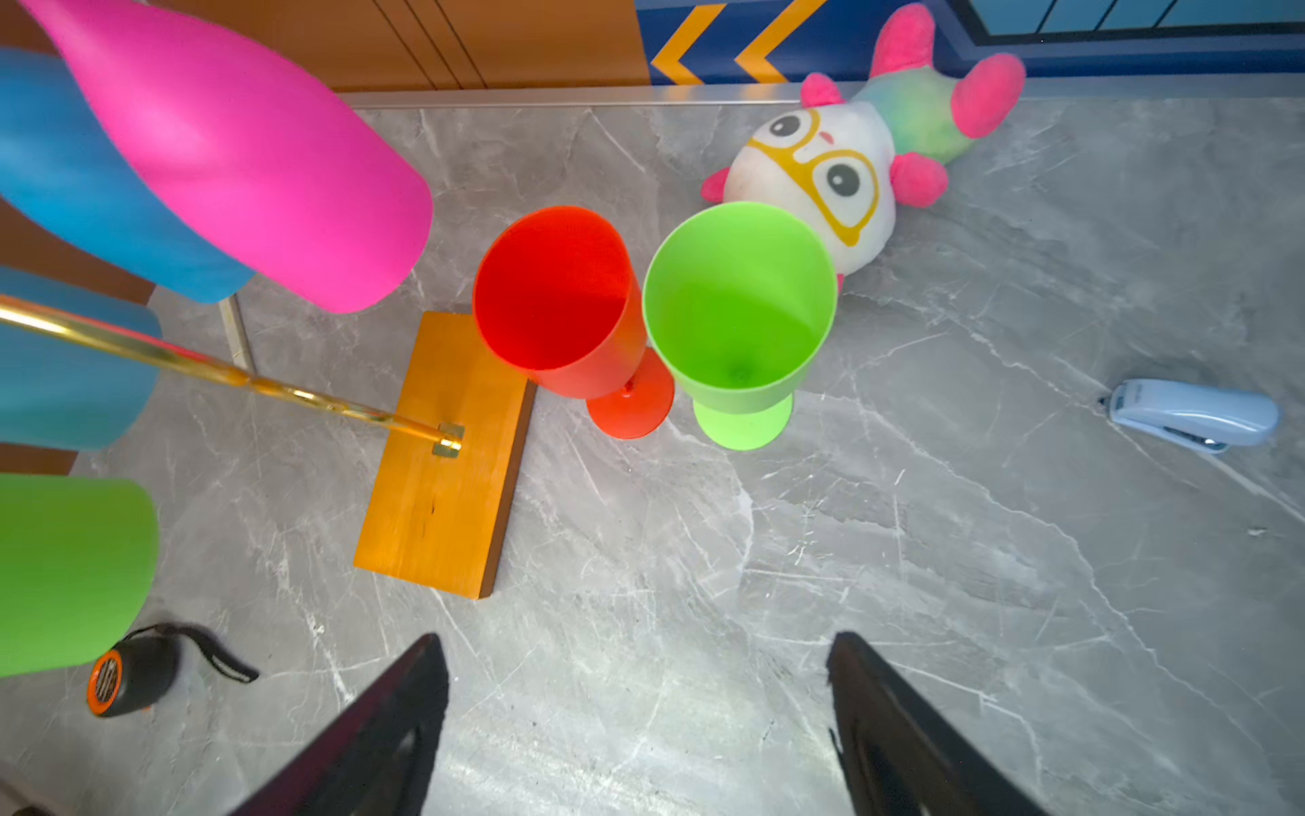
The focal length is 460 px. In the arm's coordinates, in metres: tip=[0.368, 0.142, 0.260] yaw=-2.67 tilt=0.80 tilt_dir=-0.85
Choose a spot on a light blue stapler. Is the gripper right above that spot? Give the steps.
Light blue stapler: pixel (1157, 400)
Spot straight below the gripper: (719, 578)
Error right in the picture ≈ 0.261 m
Error up in the picture ≈ 0.094 m
Picture right, in the arm's axes = (cos(yaw), sin(yaw)) = (cos(-2.67), sin(-2.67)) = (-0.891, -0.454)
Picture up, in the arm's axes = (-sin(yaw), cos(yaw)) = (0.454, -0.891)
Move = error right × picture right + error up × picture up = 0.261 × (-0.891, -0.454) + 0.094 × (0.454, -0.891) = (-0.190, -0.202) m
Goal = tip + move = (0.368, 0.142) + (-0.190, -0.202) = (0.178, -0.060) m
Distance to move = √((-0.190)² + (-0.202)²) = 0.277 m
Lined up (within 0.02 m)? 0.277 ≥ 0.02, so no
